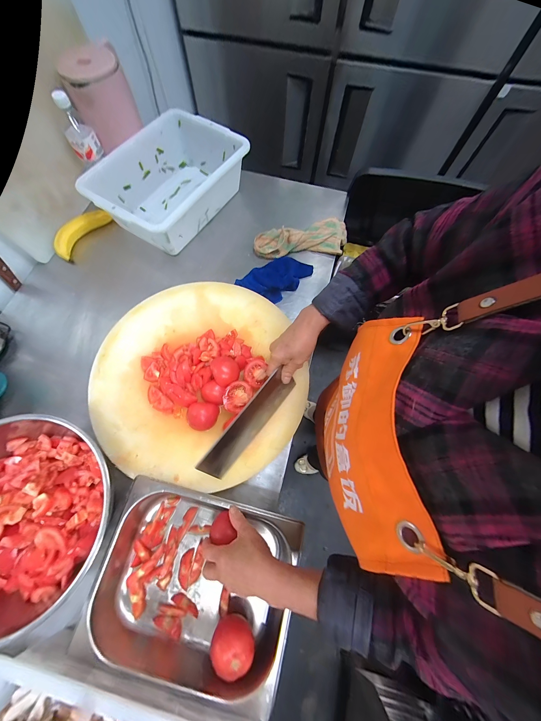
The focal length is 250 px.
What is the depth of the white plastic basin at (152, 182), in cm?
70.5
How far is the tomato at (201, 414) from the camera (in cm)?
49.1
